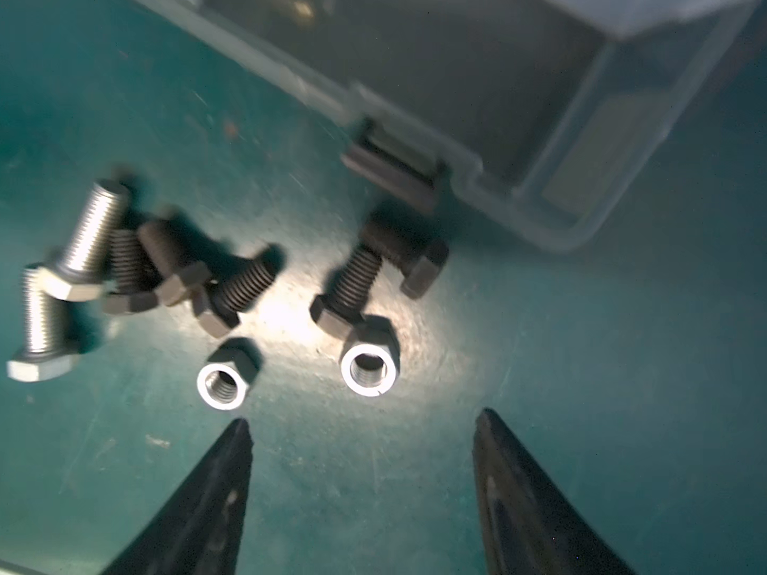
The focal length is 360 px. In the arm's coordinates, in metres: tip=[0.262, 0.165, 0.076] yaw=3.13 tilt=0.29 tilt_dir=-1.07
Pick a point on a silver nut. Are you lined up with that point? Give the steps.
Silver nut: pixel (370, 360)
Spot straight below the gripper: (365, 351)
Gap right in the image: about 0.001 m
Gap up in the image: about -0.009 m
Image right, in the arm's axes = (cos(yaw), sin(yaw)) = (cos(3.13), sin(3.13)) = (-1.000, 0.012)
Image up, in the arm's axes = (-sin(yaw), cos(yaw)) = (-0.012, -1.000)
Move = gap right * image right + gap up * image up = 0.001 * (-1.000, 0.012) + (-0.009) * (-0.012, -1.000) = (-0.001, 0.009) m
New position = tip + move = (0.262, 0.165) + (-0.001, 0.009) = (0.261, 0.174) m
Distance to move = sqrt((-0.001)^2 + 0.009^2) = 0.009 m
Lined up (within 0.02 m)? 0.009 < 0.02, so yes
